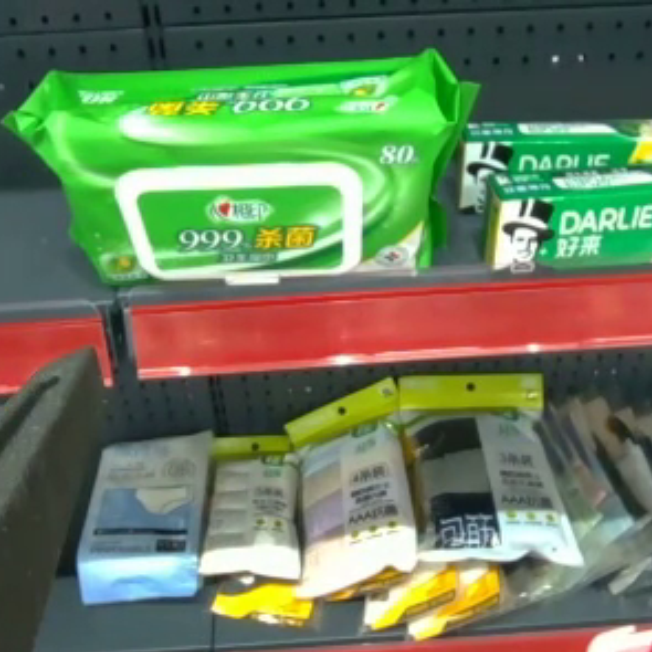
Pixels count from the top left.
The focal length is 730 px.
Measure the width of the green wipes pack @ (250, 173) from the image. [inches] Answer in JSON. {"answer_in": 4.0}
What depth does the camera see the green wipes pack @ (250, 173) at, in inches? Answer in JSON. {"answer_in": 13.1}
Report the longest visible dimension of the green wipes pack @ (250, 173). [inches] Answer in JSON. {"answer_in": 7.0}
